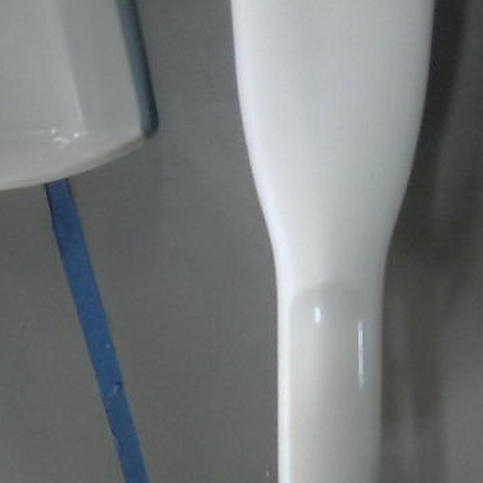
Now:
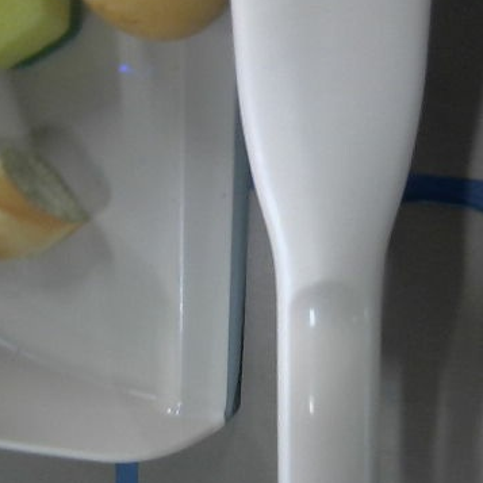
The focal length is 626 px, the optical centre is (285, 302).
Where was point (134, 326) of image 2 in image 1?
[34, 62]
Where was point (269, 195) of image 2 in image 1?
moved
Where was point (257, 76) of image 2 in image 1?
moved
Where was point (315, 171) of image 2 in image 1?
moved
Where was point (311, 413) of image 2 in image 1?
moved
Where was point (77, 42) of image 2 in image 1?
out of view
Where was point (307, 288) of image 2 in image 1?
moved
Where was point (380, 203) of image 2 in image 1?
moved
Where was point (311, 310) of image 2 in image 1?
moved
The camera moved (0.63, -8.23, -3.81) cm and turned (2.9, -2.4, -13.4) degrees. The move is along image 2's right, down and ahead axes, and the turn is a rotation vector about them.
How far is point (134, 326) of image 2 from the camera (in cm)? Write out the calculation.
Same point in image 1: (34, 62)
Lens distortion: small
Corrected for the turn = (34, 62) rotated by (-2.9, 2.4, 13.4) degrees = (125, 54)
Disparity in y = 54 - 326 = -272 px
Pixels from centre = 54 - 302 = -248 px
Depth = (focal length × move down - pixels from centre × move ahead) / disparity = (626 × (-8.23) - (-248) × (-3.81)) / (-272) = (-5151.98 - 944.88) / (-272) = -6096.86 / (-272) = 22.4 cm
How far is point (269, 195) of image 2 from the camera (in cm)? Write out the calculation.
Same point in image 1: it moved, so can't triangulate
Estimated depth ≈ 13.4 cm
